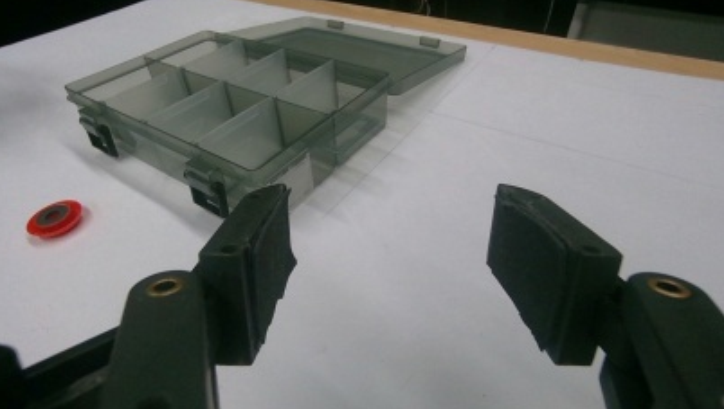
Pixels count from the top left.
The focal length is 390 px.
**Question:** From this vantage point, how far off is the spot at pixel 679,139 in meters?
**Answer:** Depth: 0.266 meters.

**Question:** From this vantage point, how far off is the spot at pixel 171,215 in meters?
**Answer:** It's about 0.232 meters away.

**Question:** what depth is the spot at pixel 325,121 at
(Unit: meters)
**Answer:** I'd estimate 0.222 meters.

**Question:** So how much further back is the spot at pixel 568,44 than the spot at pixel 65,224, then in meters?
**Answer:** About 0.212 meters further away.

